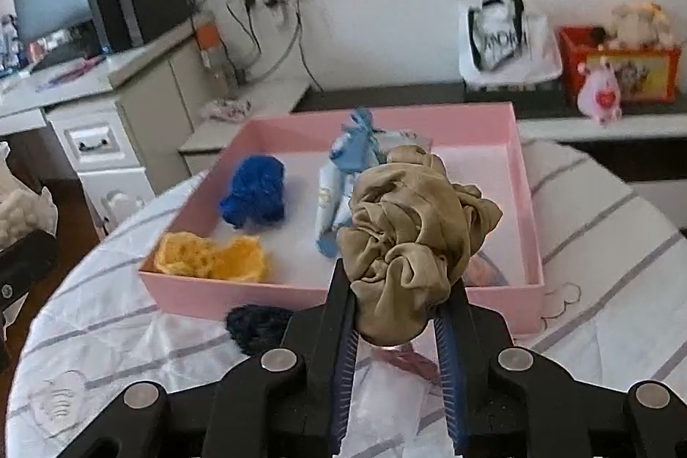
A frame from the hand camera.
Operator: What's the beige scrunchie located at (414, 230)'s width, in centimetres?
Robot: 3
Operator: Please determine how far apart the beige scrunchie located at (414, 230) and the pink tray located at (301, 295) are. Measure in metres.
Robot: 0.20
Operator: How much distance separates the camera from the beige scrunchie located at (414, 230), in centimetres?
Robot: 11
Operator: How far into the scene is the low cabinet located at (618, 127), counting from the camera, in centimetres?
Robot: 111
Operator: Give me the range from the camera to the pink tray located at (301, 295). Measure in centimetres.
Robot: 28
